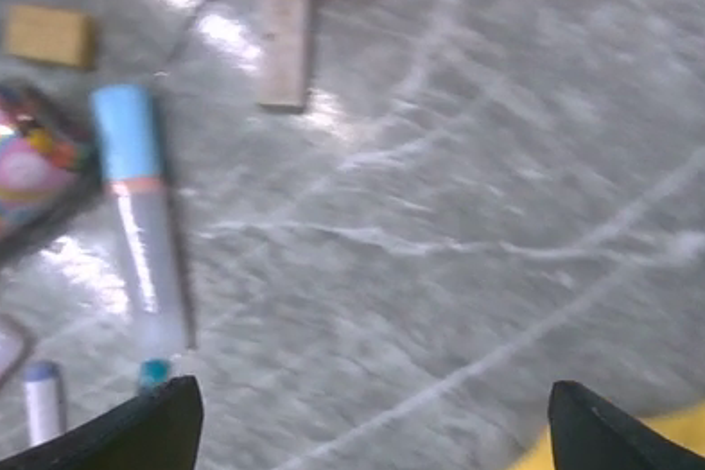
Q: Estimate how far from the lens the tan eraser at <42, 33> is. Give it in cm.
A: 29.9
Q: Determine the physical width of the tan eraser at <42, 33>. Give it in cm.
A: 2.2
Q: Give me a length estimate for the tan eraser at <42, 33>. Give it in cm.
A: 3.7
